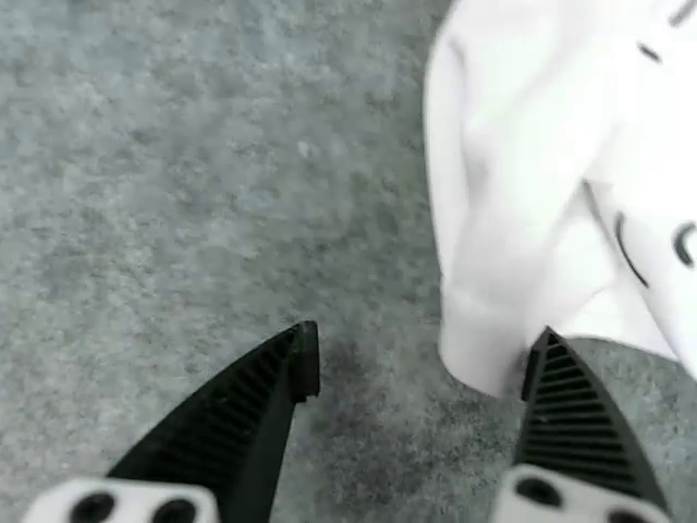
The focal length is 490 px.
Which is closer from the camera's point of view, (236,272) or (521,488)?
(521,488)

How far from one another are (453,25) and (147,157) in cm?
9.6

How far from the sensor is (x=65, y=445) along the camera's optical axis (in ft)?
0.453

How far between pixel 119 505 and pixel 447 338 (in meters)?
0.105

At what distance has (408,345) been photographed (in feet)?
0.510

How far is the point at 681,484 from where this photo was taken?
179 millimetres

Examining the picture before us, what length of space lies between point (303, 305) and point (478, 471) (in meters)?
0.081

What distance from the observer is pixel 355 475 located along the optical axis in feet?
0.510

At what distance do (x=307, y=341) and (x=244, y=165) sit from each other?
2.10 inches

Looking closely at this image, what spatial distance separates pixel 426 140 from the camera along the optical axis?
5.90 inches

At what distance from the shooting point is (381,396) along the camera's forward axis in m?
0.155

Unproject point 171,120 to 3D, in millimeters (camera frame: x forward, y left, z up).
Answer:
(136, 45, 37)

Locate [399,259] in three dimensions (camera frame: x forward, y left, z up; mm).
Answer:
(152, -20, -1)

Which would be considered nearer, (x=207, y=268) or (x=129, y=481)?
(x=129, y=481)

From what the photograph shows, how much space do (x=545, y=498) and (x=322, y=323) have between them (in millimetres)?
85

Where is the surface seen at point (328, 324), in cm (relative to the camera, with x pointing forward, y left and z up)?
(14.9, 0.2, -2.1)

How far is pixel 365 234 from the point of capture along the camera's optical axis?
149 millimetres

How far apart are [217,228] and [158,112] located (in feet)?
0.114

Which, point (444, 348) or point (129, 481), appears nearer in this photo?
point (129, 481)

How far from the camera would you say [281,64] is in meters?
0.140

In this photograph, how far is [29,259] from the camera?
13.2cm
